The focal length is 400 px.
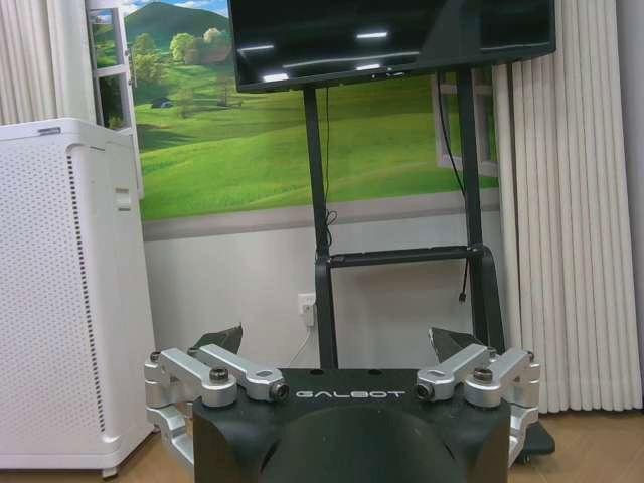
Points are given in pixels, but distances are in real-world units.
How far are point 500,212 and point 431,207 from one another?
9.47 inches

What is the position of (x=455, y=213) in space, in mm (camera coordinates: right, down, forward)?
(504, -112, 1437)

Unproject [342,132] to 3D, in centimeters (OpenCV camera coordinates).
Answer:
(9.4, -41.9, 146.9)

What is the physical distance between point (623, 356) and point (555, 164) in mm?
650

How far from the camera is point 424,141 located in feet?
4.692

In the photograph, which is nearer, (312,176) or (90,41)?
(312,176)

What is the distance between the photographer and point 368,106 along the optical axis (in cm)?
144.6

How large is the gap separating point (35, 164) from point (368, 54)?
3.320 ft

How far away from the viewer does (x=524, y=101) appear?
48.73 inches

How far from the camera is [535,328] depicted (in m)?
1.277

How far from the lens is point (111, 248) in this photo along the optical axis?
46.58 inches

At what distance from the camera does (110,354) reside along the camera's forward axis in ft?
3.749

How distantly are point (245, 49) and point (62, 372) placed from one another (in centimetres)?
111.4

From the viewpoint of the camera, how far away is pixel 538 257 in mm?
1261

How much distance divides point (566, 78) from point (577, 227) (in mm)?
467

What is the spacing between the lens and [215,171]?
5.109ft

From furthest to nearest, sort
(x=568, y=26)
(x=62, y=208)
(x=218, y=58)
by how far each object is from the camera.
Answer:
(x=218, y=58)
(x=568, y=26)
(x=62, y=208)

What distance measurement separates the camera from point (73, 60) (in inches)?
57.93

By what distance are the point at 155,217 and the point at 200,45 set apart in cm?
70.4

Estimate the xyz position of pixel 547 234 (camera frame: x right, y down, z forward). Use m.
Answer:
(0.740, -0.030, 1.255)

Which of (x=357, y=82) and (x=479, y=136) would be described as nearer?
(x=357, y=82)

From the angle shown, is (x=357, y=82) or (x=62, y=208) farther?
(x=357, y=82)

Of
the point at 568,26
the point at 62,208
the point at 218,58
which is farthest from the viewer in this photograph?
the point at 218,58
